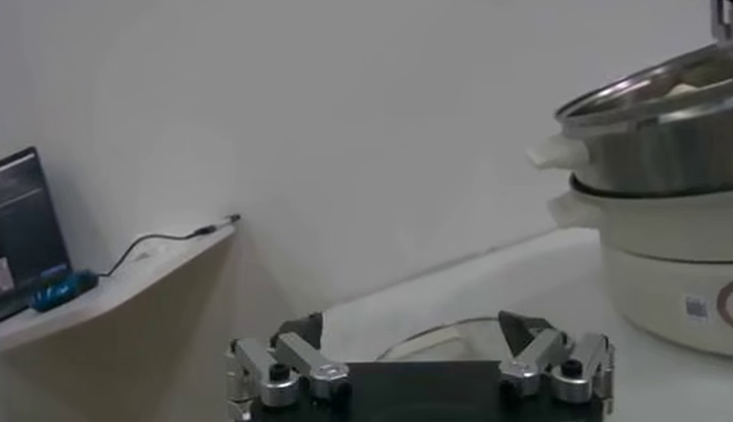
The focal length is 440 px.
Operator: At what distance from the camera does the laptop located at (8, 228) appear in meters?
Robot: 0.838 meters.
